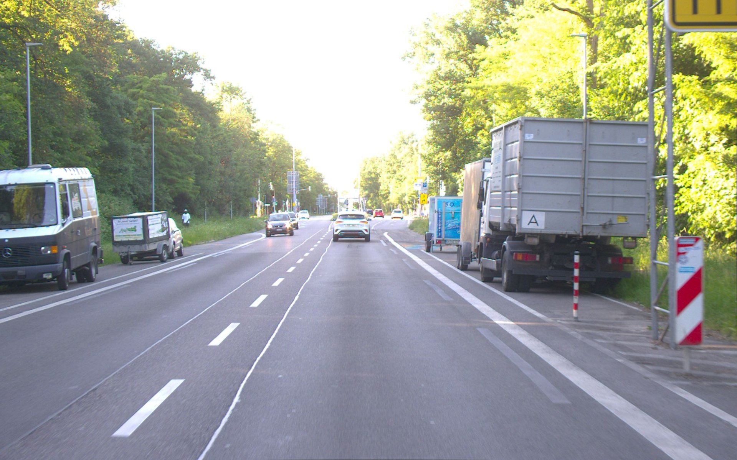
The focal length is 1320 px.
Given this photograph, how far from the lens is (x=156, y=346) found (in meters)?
14.9

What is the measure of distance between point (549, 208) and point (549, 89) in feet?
144

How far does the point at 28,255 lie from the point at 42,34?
3162cm

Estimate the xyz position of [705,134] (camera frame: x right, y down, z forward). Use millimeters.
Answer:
(9758, -2597, 37801)

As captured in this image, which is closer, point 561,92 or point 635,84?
point 635,84

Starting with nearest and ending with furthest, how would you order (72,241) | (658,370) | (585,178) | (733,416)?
(733,416)
(658,370)
(585,178)
(72,241)

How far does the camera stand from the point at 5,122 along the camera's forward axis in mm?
51203

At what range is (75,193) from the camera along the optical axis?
28900 millimetres

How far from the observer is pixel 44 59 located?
56532 millimetres

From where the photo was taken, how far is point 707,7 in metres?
14.1

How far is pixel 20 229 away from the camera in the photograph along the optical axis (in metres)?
27.6

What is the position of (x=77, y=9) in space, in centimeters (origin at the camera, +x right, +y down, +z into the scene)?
(-1227, -913, 5597)

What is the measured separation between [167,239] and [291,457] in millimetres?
35062

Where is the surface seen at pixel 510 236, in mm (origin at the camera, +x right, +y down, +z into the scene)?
(3088, 238, 28098)

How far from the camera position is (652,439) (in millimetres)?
8828

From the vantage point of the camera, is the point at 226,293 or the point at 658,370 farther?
the point at 226,293

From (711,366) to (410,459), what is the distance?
6113 mm

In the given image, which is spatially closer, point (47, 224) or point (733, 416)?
point (733, 416)

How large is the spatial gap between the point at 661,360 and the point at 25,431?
23.0 feet

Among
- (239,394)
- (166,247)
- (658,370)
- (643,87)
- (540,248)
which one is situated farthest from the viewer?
(166,247)

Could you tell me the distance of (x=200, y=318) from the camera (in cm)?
1838

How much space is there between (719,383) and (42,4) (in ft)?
157

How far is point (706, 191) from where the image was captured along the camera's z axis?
37828 millimetres
